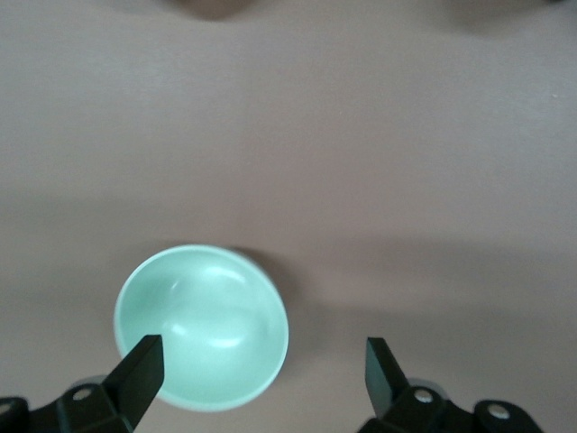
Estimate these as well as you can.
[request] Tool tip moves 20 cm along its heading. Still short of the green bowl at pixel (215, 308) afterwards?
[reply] Nope.
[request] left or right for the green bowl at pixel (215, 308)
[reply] From what I can see, left.
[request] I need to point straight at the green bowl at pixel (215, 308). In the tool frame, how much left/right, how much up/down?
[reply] Move 5.6 cm left and 4.0 cm down.
